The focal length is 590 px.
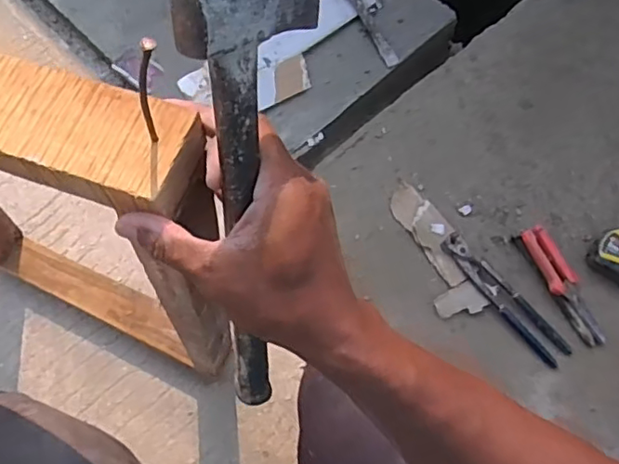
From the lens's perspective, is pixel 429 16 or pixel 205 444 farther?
pixel 429 16

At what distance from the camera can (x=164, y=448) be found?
78.9cm

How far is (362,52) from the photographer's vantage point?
100.9 cm

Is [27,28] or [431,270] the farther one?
[27,28]

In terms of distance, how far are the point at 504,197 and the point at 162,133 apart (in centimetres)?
74.2

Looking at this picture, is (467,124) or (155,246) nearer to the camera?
(155,246)

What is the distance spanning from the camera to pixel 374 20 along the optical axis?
1.03 meters

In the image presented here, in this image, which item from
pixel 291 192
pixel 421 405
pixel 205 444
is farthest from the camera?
pixel 205 444

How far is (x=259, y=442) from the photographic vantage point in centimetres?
81.0

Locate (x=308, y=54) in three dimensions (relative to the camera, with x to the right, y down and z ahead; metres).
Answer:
(-0.003, -0.308, 1.003)

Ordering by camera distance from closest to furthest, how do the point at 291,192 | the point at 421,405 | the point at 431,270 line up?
the point at 291,192, the point at 421,405, the point at 431,270

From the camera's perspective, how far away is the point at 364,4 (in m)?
1.03

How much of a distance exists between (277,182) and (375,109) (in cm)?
72.8

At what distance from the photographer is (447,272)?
2.922ft

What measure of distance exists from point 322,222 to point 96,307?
600mm

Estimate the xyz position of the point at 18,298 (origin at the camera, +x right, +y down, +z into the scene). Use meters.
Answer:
(-0.427, 0.097, 0.845)

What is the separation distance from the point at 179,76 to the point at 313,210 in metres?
0.77

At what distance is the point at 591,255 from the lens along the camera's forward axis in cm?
89.1

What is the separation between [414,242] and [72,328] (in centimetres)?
51.7

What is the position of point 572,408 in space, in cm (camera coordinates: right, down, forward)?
(34.5, 23.2, 83.2)

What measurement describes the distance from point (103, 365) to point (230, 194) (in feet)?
2.03

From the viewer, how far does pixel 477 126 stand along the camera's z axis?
96.1cm

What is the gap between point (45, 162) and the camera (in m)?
0.29
